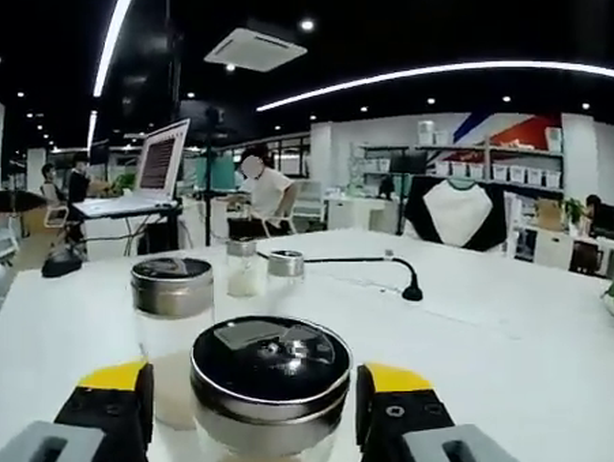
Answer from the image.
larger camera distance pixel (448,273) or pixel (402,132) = pixel (402,132)
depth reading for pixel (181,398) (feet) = 0.5
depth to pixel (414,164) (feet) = 11.7
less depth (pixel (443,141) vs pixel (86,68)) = pixel (86,68)
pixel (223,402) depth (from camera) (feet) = 0.2
